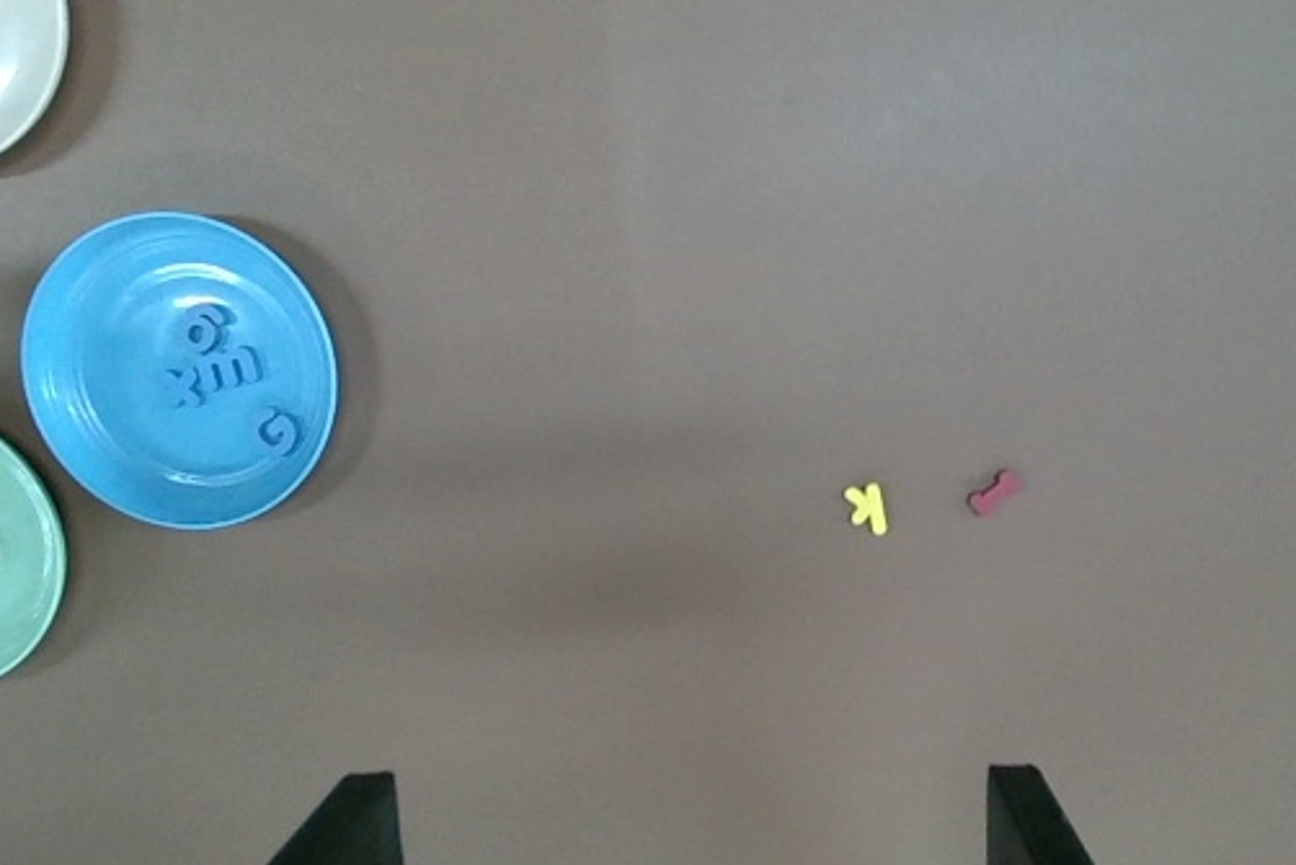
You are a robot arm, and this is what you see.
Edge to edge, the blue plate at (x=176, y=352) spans 0.197 meters.
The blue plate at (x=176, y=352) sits 0.629 meters from the camera.
